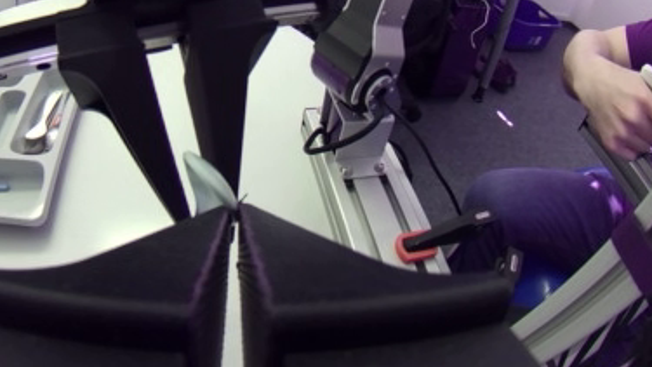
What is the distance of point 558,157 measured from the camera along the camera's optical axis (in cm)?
170.3

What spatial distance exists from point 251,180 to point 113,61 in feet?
1.09

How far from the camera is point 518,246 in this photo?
0.73 metres

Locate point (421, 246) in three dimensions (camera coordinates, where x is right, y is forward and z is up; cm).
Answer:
(8.9, 35.5, -5.9)

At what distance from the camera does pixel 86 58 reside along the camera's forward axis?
0.11 metres

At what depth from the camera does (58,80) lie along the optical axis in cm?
47.1

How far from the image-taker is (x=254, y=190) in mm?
436

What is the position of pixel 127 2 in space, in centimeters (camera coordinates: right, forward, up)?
(-7.0, 11.7, 6.4)

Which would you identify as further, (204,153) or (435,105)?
(435,105)

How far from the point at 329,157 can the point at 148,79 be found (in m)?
0.32

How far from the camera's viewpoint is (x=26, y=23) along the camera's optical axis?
0.11m

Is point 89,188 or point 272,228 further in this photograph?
point 89,188

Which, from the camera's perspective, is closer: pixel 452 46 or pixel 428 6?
pixel 428 6

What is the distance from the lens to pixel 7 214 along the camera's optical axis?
300mm

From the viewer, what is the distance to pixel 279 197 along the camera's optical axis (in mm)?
434

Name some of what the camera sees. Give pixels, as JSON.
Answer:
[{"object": "spoon", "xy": [209, 181]}]

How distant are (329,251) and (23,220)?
37.7 cm
